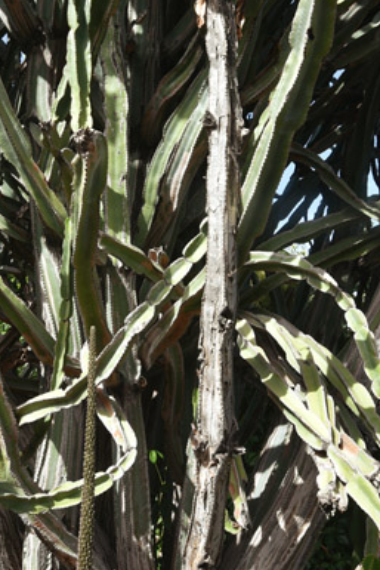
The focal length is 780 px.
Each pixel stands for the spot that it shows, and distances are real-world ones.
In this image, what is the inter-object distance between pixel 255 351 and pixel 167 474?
0.56 meters

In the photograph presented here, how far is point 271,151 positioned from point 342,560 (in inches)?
86.6

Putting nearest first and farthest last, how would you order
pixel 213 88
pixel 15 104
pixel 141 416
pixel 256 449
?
1. pixel 213 88
2. pixel 141 416
3. pixel 15 104
4. pixel 256 449

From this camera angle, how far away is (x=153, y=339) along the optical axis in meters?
1.44

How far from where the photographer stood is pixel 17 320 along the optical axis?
4.85ft

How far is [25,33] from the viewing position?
174cm

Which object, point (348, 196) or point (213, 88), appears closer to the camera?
point (213, 88)

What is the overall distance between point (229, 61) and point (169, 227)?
0.46 metres

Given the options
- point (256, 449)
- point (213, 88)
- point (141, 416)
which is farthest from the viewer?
point (256, 449)

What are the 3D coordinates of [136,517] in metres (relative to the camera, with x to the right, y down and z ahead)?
(-0.10, 0.42, 1.45)

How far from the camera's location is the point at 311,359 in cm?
132

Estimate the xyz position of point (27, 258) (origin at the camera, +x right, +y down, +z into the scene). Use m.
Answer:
(-0.38, -0.06, 1.80)

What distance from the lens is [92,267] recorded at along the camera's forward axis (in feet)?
4.39

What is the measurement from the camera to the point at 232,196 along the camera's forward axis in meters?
1.24

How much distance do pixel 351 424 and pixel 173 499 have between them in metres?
0.54

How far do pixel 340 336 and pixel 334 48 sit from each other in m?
0.69

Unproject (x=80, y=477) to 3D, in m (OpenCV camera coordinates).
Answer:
(-0.20, 0.36, 1.46)

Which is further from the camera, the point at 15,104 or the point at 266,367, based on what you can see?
the point at 15,104

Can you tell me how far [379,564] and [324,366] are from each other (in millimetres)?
316

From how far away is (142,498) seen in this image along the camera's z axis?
1.46 meters

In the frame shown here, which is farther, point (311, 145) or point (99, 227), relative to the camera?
point (311, 145)

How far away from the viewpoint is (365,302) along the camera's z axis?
1.78 metres

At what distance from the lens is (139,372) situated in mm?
1451
